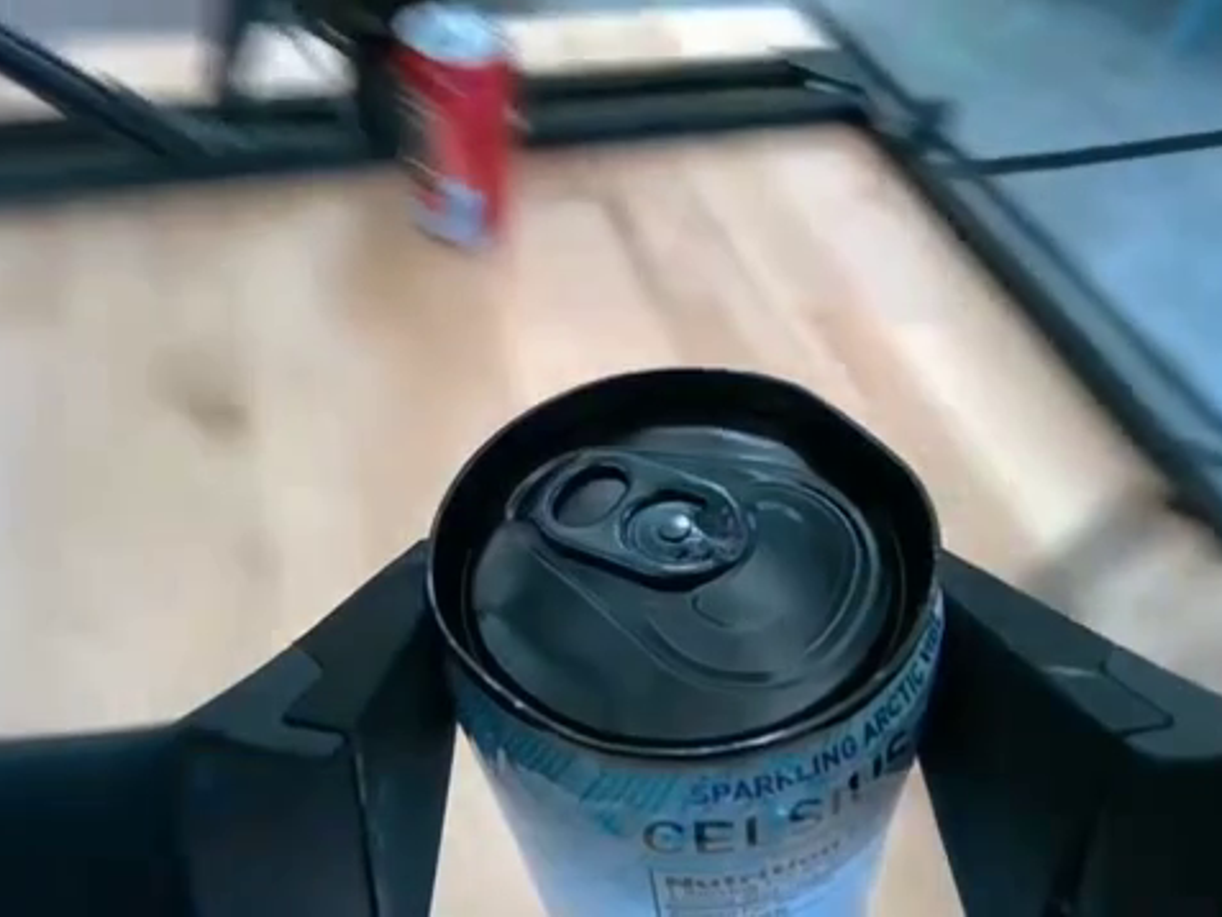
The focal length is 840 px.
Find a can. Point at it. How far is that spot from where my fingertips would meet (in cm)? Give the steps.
Where the fingertips would meet: pixel (681, 597), depth ≈ 10.9 cm
Can: pixel (454, 62), depth ≈ 43.8 cm
Ahead = object depth - fingertip depth = 43.8 - 10.9 = 32.9 cm
Right of the fingertips ≈ -8.7 cm
Down from the fingertips ≈ -22.5 cm
Straight-line distance = √(ahead² + right² + down²) = √(32.9² + (-8.7)² + (-22.5)²) = 40.8 cm
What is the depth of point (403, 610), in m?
0.085
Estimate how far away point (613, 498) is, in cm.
10.0
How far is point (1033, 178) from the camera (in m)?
2.143
